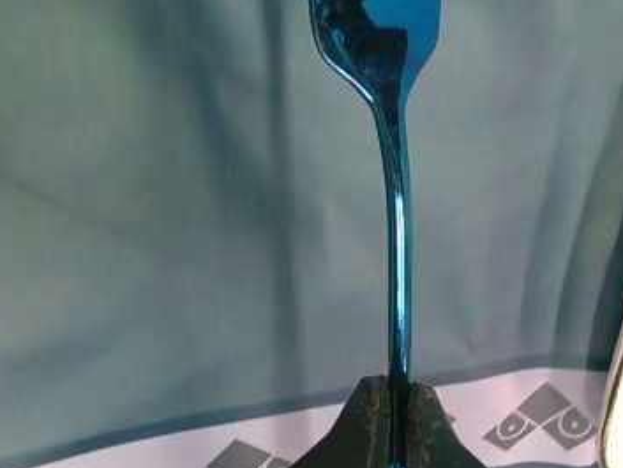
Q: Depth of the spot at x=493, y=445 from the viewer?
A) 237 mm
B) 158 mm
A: A
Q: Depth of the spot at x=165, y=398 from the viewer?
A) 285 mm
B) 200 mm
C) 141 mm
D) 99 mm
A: B
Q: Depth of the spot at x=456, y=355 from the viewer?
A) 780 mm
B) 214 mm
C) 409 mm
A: B
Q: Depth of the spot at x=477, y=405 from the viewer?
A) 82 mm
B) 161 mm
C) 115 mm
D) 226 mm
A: D
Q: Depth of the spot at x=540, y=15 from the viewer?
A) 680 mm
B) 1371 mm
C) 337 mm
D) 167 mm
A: D
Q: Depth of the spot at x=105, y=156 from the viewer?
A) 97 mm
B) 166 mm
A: B
